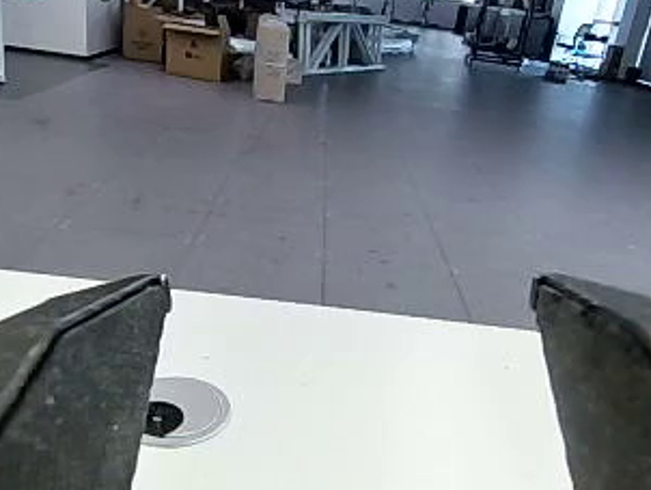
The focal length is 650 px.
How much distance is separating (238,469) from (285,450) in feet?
0.087

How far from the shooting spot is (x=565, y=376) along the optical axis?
0.087m

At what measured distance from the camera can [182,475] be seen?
1.010 ft

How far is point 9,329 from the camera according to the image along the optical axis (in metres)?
0.075

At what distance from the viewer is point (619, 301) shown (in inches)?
3.09

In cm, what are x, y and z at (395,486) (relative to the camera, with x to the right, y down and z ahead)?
(3.4, 11.8, 31.6)

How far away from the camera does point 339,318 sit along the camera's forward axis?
458 mm

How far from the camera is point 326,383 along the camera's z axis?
38.7cm

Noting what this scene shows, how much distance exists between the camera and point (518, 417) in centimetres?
37.6

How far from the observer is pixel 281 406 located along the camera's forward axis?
0.361 meters

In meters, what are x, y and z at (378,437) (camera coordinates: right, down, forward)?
(0.028, 0.103, 0.347)

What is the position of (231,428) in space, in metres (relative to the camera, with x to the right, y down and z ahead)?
(-0.048, 0.095, 0.342)

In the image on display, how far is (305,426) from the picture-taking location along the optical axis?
0.350 metres
